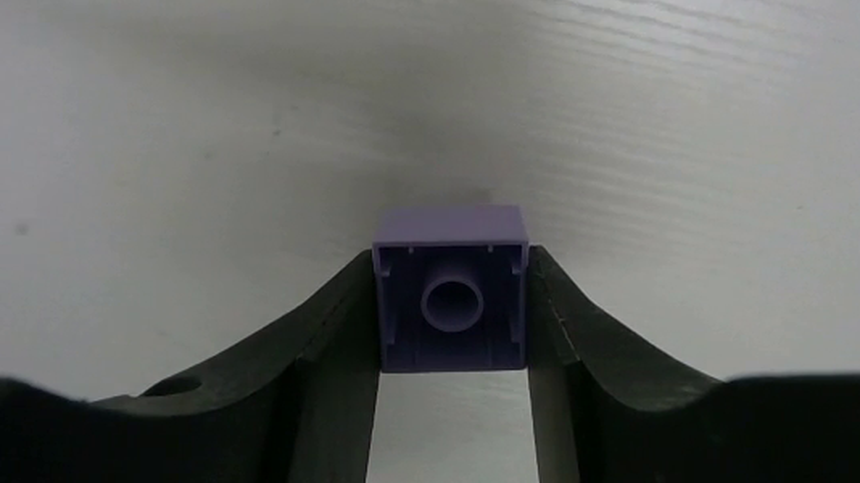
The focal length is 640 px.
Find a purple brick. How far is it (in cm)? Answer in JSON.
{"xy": [451, 264], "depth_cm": 12.9}
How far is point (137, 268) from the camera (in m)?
0.169
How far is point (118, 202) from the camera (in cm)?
16.4
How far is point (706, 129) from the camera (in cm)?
15.8
